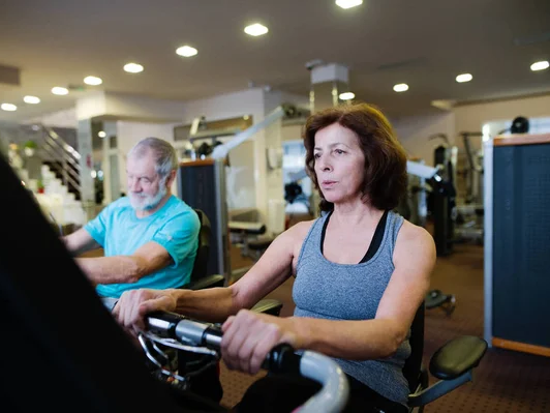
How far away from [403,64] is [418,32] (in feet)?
4.48

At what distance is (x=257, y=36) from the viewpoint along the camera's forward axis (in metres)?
4.35

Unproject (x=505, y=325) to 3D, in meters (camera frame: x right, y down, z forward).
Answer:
(1.41, 0.73, 2.65)

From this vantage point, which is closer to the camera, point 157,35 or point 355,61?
point 157,35

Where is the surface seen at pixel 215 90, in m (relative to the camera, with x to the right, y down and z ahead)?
(-0.98, -1.91, 7.09)

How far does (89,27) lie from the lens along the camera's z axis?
3913 mm

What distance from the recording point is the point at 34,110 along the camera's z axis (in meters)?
8.49

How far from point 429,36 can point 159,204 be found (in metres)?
3.90

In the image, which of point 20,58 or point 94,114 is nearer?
point 20,58

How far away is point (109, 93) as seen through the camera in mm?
6872

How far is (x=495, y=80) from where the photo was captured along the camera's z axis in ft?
23.4

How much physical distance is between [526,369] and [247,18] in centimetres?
338

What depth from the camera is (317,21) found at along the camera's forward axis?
13.0 ft

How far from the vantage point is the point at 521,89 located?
813cm

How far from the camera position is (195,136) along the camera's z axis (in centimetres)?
653

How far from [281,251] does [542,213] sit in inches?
74.0

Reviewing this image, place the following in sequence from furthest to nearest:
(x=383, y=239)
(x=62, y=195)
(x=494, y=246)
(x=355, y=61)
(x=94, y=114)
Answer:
1. (x=62, y=195)
2. (x=94, y=114)
3. (x=355, y=61)
4. (x=494, y=246)
5. (x=383, y=239)

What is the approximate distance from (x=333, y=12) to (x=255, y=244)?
217cm

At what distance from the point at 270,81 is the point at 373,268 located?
5.73 meters

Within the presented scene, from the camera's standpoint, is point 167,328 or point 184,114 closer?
point 167,328

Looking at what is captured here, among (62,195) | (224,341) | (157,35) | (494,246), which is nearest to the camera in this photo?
(224,341)

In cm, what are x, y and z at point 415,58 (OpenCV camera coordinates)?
(176, -186, 543)

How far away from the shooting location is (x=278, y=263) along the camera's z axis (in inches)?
52.4
